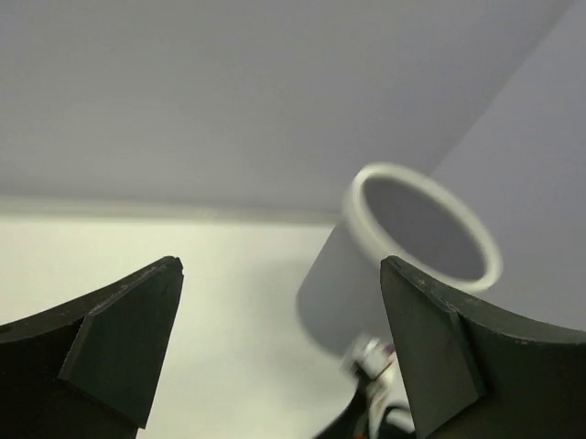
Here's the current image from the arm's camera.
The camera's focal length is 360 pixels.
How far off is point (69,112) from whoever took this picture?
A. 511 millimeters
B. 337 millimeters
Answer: A. 511 millimeters
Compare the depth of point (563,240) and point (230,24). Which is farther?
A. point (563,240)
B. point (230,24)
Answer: A. point (563,240)
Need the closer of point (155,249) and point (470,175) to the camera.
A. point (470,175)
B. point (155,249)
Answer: B. point (155,249)
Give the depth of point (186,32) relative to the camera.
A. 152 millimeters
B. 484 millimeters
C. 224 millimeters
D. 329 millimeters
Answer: B. 484 millimeters
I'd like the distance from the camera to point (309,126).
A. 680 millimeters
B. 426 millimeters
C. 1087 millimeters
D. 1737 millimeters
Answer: A. 680 millimeters
